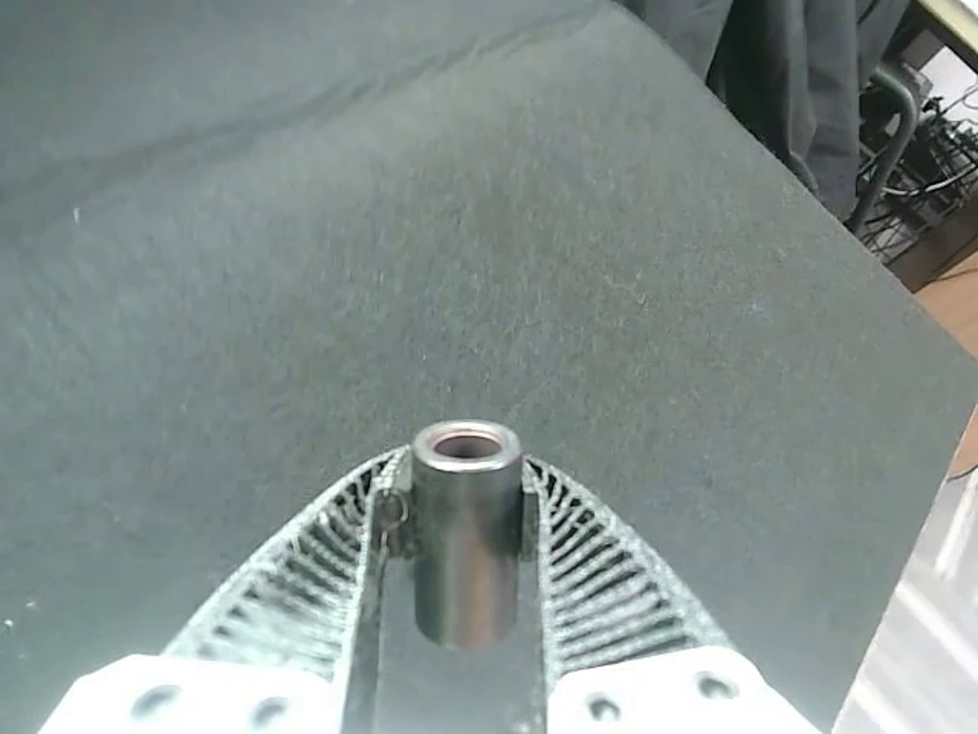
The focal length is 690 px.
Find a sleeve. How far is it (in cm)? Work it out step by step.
Location: (466, 558)
Endpoints: (456, 649), (464, 421)
Apparent size = sqrt((464 - 456)**2 + (649 - 421)**2) = 228 px
Real size ~ 4.1 cm
Distance from the camera = focal length * real size / apparent size = 690 * 4.1 / 228 = 12.4 cm
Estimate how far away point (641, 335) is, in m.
0.296
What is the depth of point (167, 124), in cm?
26.2
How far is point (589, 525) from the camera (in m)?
0.108
